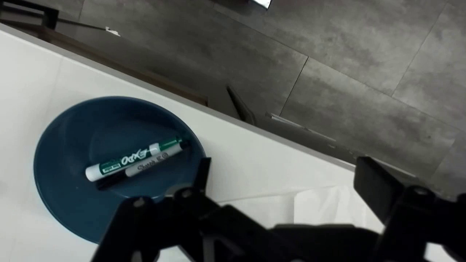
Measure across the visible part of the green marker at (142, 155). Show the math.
Real size ≈ 12.3 cm
Edges: (86, 176), (181, 141)
Size in pixels = sqrt((181 - 86)^2 + (176 - 141)^2) = 101 px
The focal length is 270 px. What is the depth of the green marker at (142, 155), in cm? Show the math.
Depth = focal length * real size / size in pixels = 270 * 12.3 / 101 = 32.9 cm
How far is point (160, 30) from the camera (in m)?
1.141
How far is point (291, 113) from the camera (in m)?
1.322
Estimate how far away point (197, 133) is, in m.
0.344
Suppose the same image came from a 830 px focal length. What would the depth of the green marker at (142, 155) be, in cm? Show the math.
Depth = focal length * real size / size in pixels = 830 * 12.3 / 101 = 101.1 cm
